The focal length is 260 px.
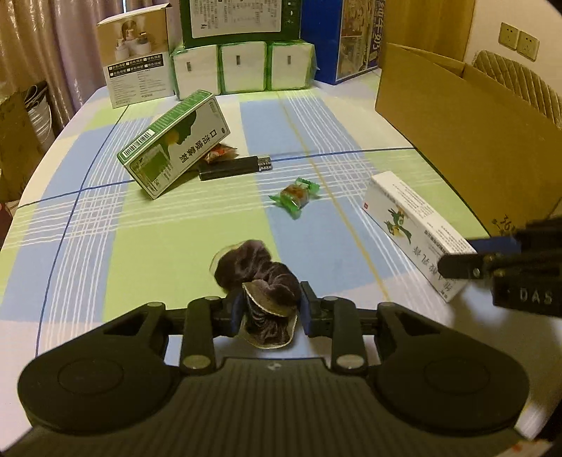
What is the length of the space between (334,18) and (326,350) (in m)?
0.526

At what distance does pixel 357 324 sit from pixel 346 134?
31.7 centimetres

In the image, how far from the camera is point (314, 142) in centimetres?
32.6

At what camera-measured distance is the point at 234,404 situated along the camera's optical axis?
4.6cm

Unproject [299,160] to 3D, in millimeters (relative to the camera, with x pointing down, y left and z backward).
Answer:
(-73, -29, -300)

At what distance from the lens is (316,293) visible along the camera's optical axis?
0.612ft

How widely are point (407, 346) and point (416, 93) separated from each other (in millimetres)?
356

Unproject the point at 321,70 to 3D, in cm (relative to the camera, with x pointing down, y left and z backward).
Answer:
(-31.7, -9.9, -47.3)

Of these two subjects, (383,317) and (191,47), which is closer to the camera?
(383,317)

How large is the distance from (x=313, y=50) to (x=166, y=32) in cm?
26.6

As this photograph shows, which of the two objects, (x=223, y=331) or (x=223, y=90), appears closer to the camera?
(x=223, y=331)

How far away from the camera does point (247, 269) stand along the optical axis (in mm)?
149

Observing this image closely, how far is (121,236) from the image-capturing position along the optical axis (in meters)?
0.218

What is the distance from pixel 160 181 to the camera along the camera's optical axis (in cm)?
24.8

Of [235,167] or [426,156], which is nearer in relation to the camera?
[235,167]

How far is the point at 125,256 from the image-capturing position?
203mm

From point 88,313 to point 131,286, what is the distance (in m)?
0.045

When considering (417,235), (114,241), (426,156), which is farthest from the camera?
(426,156)

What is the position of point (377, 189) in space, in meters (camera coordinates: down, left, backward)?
(-0.030, -0.091, -0.218)

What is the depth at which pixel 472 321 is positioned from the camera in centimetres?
16.2

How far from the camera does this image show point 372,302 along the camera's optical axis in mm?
180

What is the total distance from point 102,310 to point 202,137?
0.636ft

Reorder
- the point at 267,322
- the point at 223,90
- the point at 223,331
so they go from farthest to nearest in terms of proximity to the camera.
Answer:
the point at 223,90 → the point at 267,322 → the point at 223,331
